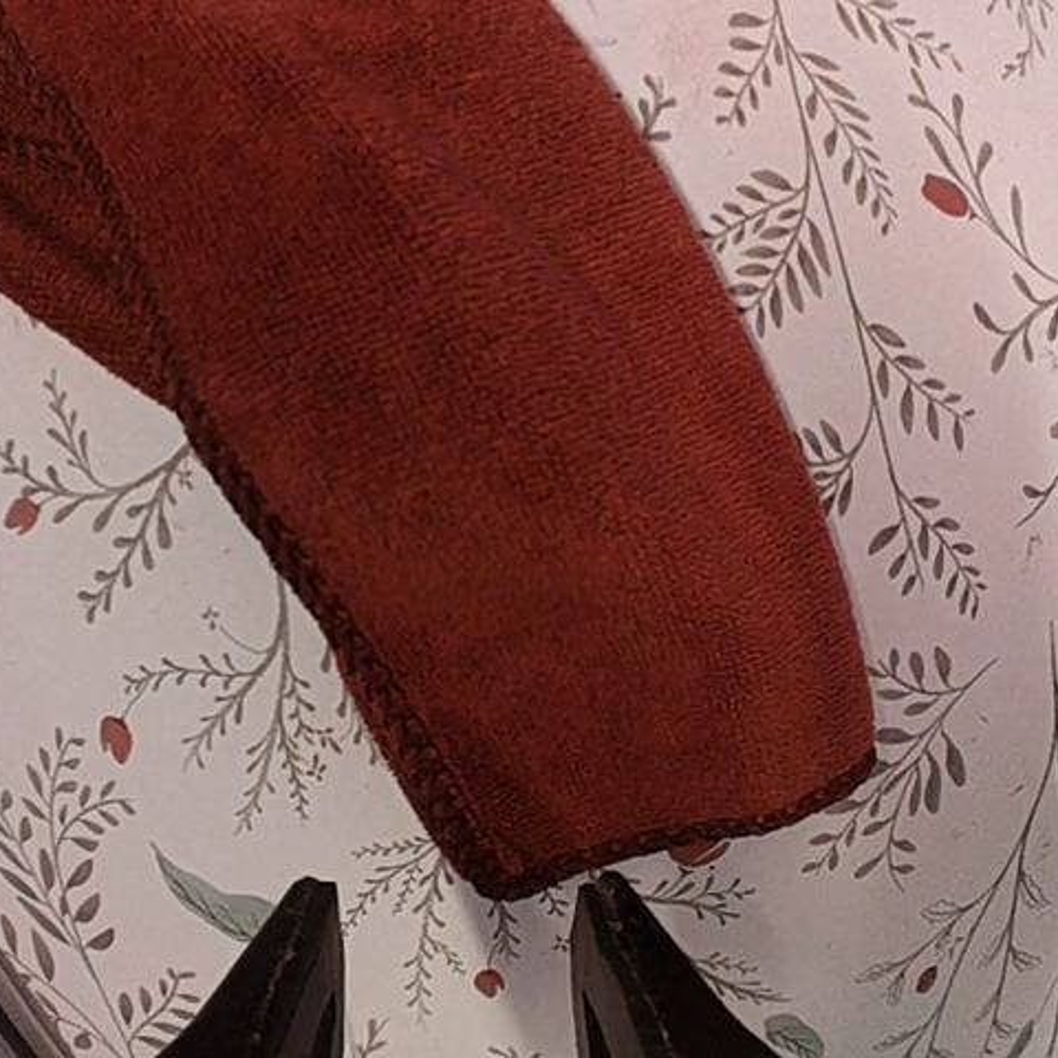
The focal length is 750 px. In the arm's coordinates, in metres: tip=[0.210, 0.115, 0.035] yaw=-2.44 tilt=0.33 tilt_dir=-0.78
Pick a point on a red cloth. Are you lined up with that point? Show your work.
Red cloth: at (378, 236)
Spot straight below the gripper: (459, 832)
Offset right in the image ≈ -0.008 m
Offset up in the image ≈ 0.088 m
Image right, in the arm's axes = (cos(yaw), sin(yaw)) = (cos(-2.44), sin(-2.44)) = (-0.764, -0.645)
Image up, in the arm's axes = (-sin(yaw), cos(yaw)) = (0.645, -0.764)
Move = offset right × image right + offset up × image up = -0.008 × (-0.764, -0.645) + 0.088 × (0.645, -0.764) = (0.063, -0.062) m
New position = tip + move = (0.210, 0.115) + (0.063, -0.062) = (0.273, 0.053) m
Distance to move = √(0.063² + (-0.062)²) = 0.088 m
Lined up (within 0.02 m)? 0.088 ≥ 0.02, so no
